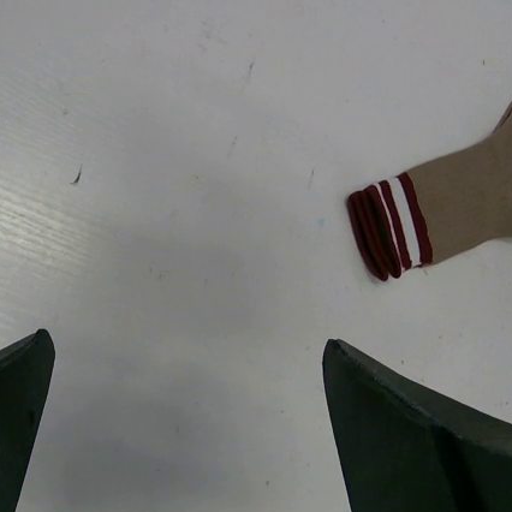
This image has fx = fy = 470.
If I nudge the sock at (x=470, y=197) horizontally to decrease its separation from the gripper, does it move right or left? Left.
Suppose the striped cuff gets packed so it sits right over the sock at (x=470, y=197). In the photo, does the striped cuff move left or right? Right.
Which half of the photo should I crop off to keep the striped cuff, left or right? Left.
